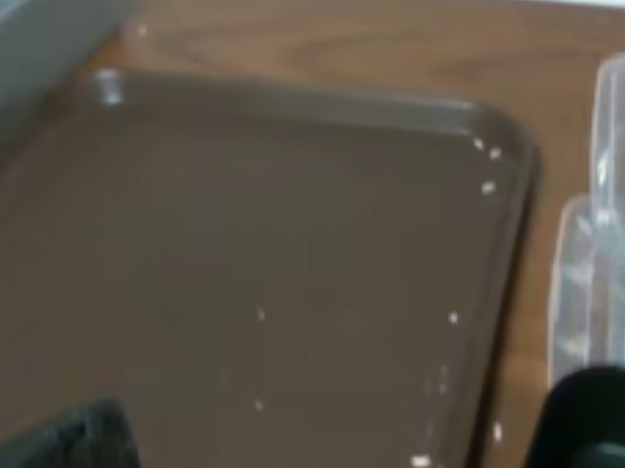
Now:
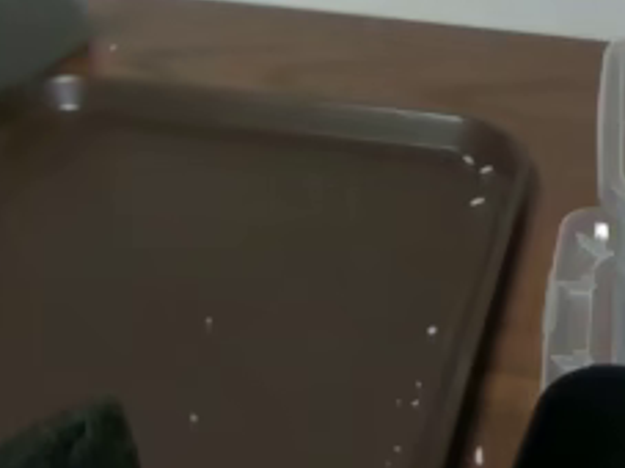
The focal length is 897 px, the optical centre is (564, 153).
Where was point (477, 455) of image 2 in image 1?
[497, 431]
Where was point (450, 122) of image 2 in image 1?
[461, 108]
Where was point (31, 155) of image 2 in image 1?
[86, 152]
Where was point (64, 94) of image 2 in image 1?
[107, 88]
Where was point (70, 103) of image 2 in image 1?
[113, 96]
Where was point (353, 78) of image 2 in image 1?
[369, 56]
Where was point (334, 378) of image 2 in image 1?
[373, 365]
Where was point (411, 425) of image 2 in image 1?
[440, 406]
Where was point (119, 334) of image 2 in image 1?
[188, 329]
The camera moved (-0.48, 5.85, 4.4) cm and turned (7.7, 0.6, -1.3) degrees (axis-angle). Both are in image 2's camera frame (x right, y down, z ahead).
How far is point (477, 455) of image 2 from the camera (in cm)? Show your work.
Same point in image 1: (497, 431)
Lens distortion: small
Corrected for the turn = (497, 431) rotated by (-7.7, -0.6, 1.3) degrees = (476, 568)
Shift in y = 568 - 455 = 113 px
Pixels from centre = 568 - 153 = 415 px
Depth = (focal length * move down - pixels from centre * move ahead) / shift = (897 * 5.85 - 415 * 4.4) / 113 = (5247.45 - 1826) / 113 = 3421.45 / 113 = 30.3 cm
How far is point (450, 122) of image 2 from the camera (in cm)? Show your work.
Same point in image 1: (461, 108)
Lens distortion: small
Corrected for the turn = (461, 108) rotated by (-7.7, -0.6, 1.3) degrees = (451, 226)
Shift in y = 226 - 122 = 104 px
Pixels from centre = 226 - 153 = 73 px
Depth = (focal length * move down - pixels from centre * move ahead) / shift = (897 * 5.85 - 73 * 4.4) / 104 = (5247.45 - 321.2) / 104 = 4926.25 / 104 = 47.4 cm
